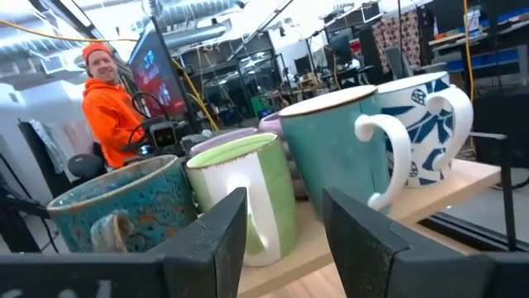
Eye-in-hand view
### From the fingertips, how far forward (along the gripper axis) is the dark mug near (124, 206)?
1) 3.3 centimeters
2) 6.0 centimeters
2) 6.0 centimeters

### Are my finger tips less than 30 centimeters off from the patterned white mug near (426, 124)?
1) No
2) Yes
2) Yes

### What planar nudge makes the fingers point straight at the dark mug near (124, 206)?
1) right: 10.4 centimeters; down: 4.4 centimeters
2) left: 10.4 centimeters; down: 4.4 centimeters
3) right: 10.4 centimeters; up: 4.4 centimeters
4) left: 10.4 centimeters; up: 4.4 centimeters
2) left: 10.4 centimeters; down: 4.4 centimeters

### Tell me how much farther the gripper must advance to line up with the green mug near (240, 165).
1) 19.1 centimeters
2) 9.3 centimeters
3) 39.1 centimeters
2) 9.3 centimeters

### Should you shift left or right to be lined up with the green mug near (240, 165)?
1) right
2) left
2) left

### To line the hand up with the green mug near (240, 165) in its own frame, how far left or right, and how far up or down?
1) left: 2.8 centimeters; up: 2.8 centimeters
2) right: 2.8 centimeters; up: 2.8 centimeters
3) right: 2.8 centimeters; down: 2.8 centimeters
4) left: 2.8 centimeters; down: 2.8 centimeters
4) left: 2.8 centimeters; down: 2.8 centimeters

